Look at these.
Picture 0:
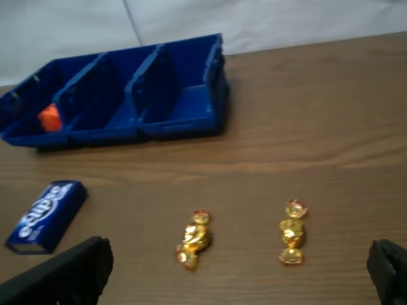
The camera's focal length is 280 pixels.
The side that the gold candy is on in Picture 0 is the right.
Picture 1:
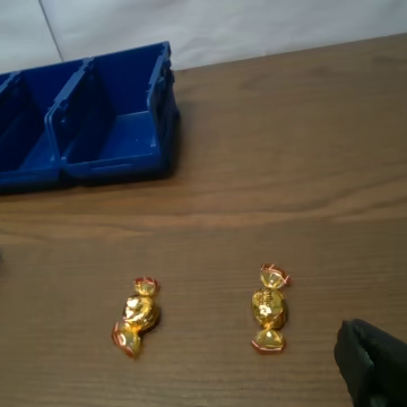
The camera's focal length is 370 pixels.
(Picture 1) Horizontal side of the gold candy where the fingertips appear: right
